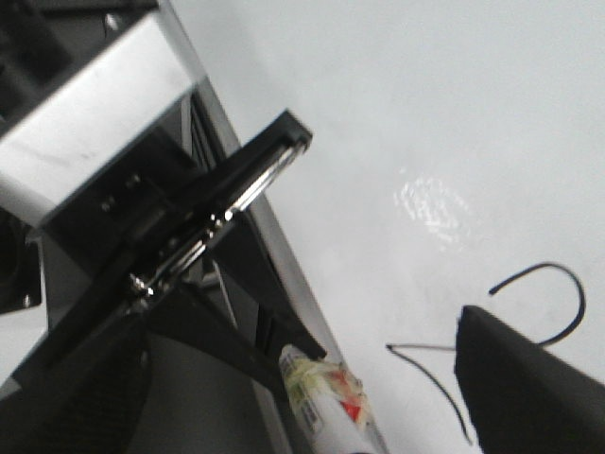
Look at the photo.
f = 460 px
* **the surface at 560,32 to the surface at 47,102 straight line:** 311 mm
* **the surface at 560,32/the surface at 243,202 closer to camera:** the surface at 243,202
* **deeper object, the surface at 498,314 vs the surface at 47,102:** the surface at 498,314
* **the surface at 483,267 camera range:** 289 mm
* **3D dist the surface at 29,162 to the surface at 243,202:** 90 mm
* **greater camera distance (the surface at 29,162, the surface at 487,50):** the surface at 487,50
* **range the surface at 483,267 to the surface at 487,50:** 158 mm
